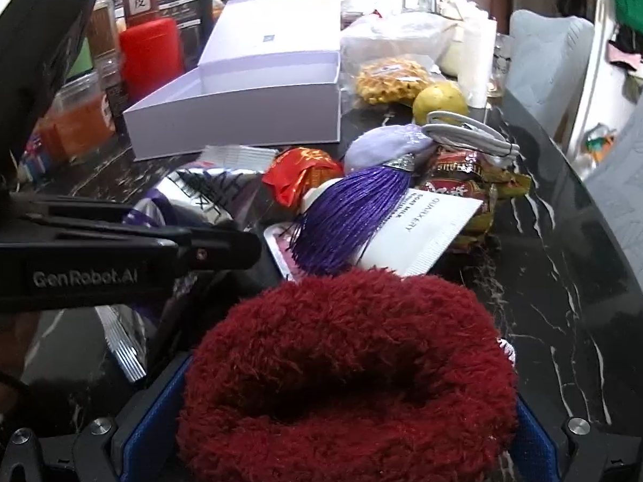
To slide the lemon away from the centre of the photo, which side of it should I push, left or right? Left
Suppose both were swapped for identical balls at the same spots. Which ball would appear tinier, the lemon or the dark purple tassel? The lemon
